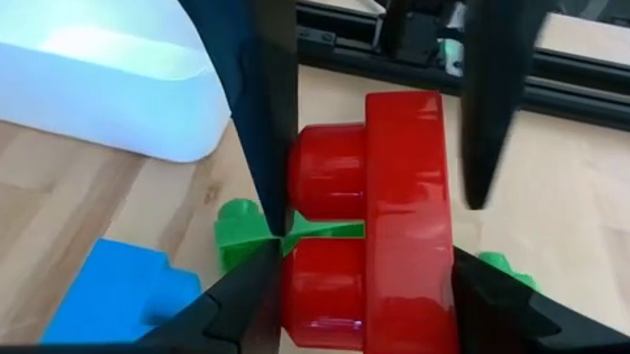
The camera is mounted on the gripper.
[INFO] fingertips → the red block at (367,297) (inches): 0.9
